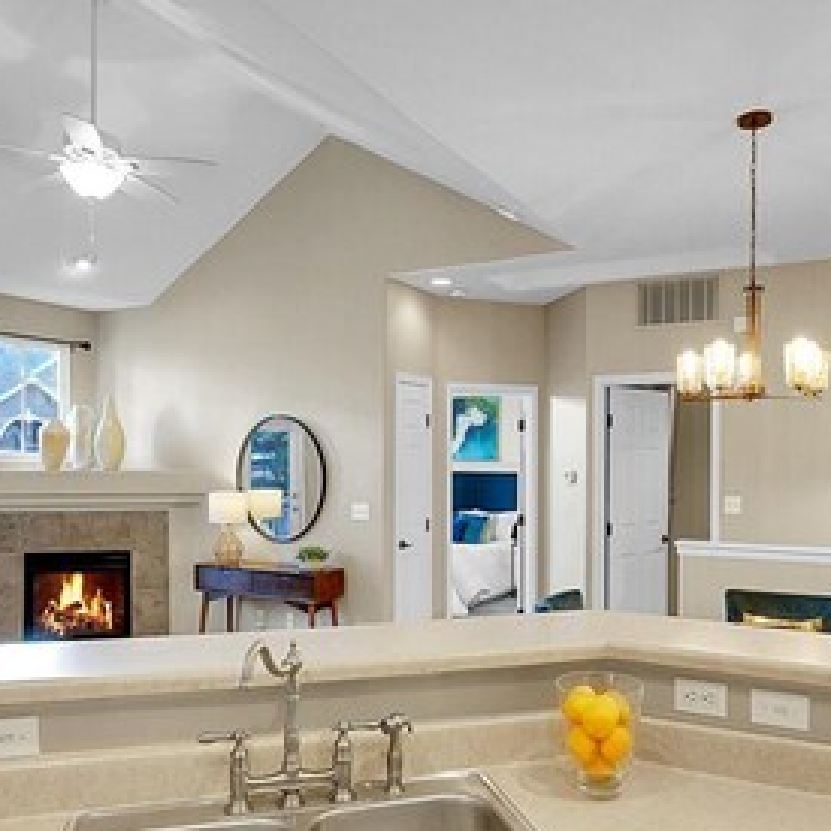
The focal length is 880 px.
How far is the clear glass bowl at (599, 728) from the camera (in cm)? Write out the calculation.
Edges: (599, 672), (599, 796)
Real span ≈ 22.5 cm
Span in pixels = 796 − 672 = 124 px
Distance from the camera = focal length × real span / span in pixels = 880 × 22.5 / 124 = 159.7 cm
